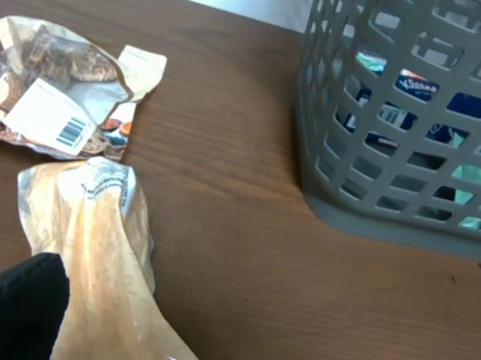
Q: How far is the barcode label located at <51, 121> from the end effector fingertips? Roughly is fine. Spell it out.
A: nine inches
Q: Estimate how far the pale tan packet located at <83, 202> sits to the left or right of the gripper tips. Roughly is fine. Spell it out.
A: four inches left
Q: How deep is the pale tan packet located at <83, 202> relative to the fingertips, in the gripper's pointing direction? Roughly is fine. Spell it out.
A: four inches
